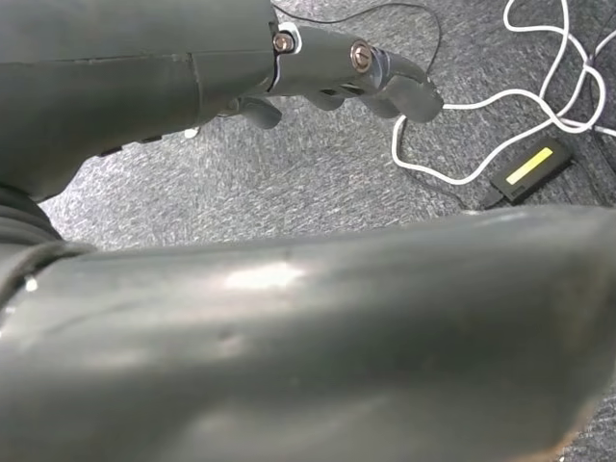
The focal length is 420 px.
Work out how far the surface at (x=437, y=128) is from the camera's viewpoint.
It's 67.9 centimetres away.
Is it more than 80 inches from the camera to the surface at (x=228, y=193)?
no
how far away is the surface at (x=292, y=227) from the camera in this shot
Roughly 75.1 centimetres.
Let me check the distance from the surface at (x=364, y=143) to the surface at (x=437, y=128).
approx 13.0 centimetres
